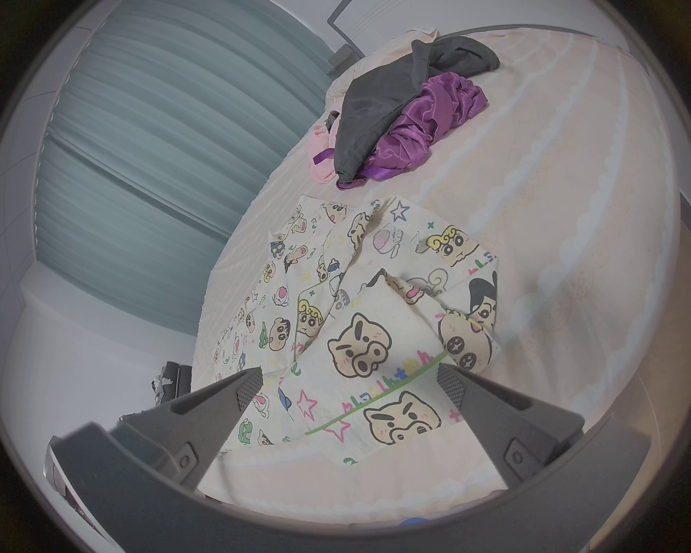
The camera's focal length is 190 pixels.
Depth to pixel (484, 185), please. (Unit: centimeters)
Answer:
14.2
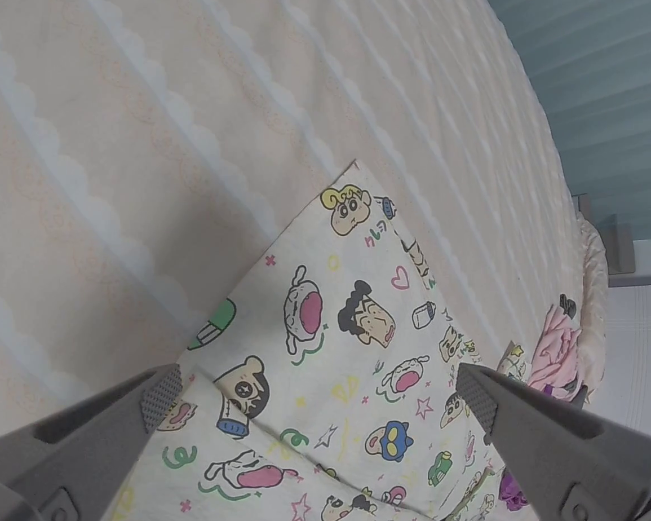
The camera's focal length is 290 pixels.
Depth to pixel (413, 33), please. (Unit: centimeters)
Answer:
32.6
